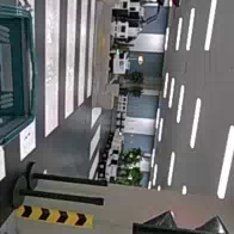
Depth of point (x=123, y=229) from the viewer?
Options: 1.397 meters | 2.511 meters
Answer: 2.511 meters
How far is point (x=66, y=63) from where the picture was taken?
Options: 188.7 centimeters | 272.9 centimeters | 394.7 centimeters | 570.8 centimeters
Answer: 394.7 centimeters
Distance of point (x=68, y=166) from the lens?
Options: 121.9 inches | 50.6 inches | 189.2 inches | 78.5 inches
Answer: 189.2 inches
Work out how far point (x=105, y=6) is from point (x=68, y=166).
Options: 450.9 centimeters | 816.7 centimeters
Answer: 450.9 centimeters
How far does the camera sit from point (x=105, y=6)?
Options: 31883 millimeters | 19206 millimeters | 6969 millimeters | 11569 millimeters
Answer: 6969 millimeters
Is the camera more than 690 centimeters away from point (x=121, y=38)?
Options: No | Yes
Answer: Yes
